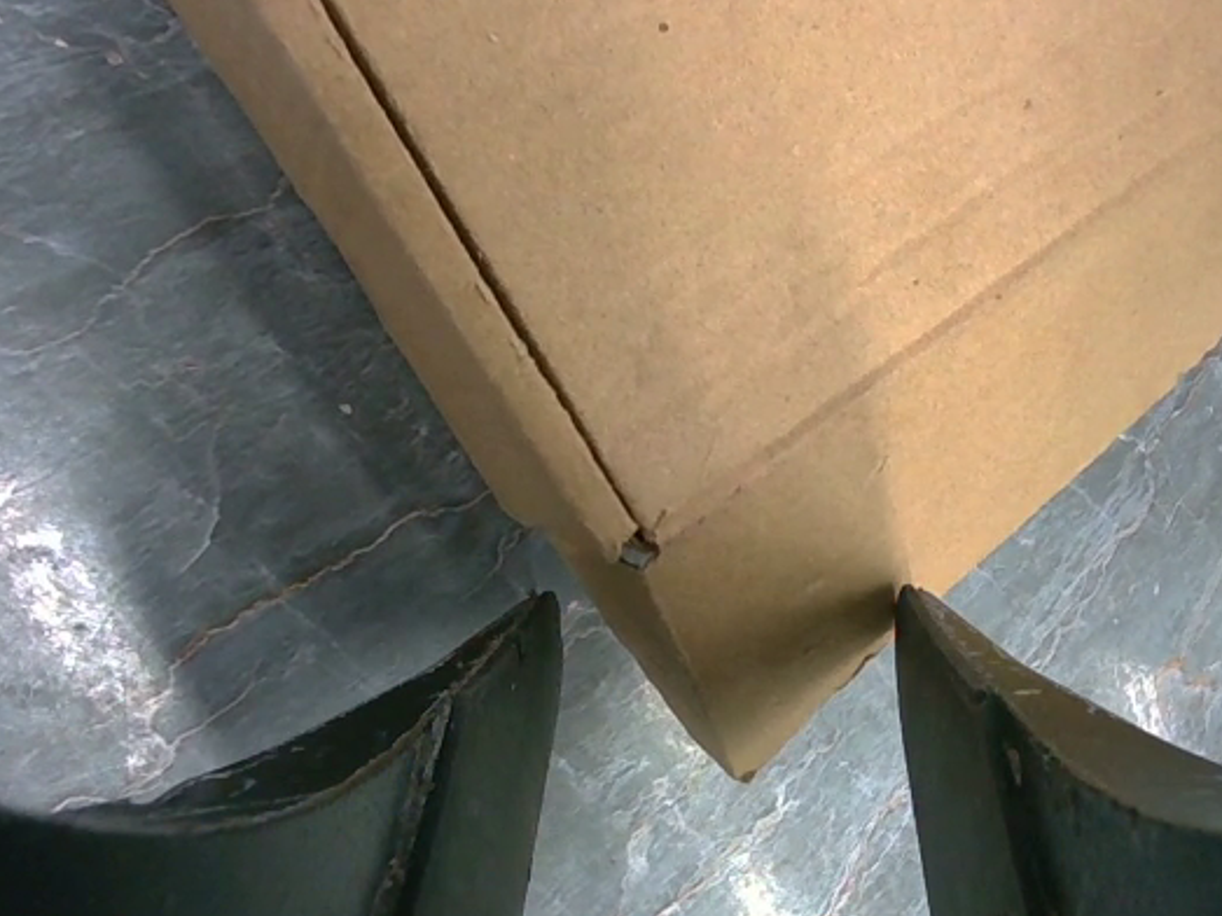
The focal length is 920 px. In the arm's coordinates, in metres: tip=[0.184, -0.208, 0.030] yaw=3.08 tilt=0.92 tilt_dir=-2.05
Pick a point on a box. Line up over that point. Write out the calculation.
Box: at (779, 253)
Spot straight below the gripper: (724, 619)
Offset right in the picture ≈ -0.008 m (measured in the arm's xy plane; from this camera angle, the point appears right of the landing spot)
Offset up in the picture ≈ 0.052 m
Picture right, in the arm's axes = (cos(yaw), sin(yaw)) = (cos(3.08), sin(3.08)) = (-0.998, 0.062)
Picture up, in the arm's axes = (-sin(yaw), cos(yaw)) = (-0.062, -0.998)
Move = offset right × picture right + offset up × picture up = -0.008 × (-0.998, 0.062) + 0.052 × (-0.062, -0.998) = (0.005, -0.052) m
New position = tip + move = (0.184, -0.208) + (0.005, -0.052) = (0.189, -0.260) m
Distance to move = √(0.005² + (-0.052)²) = 0.052 m
Lined up before moving (within 0.02 m)? 0.052 ≥ 0.02, so no
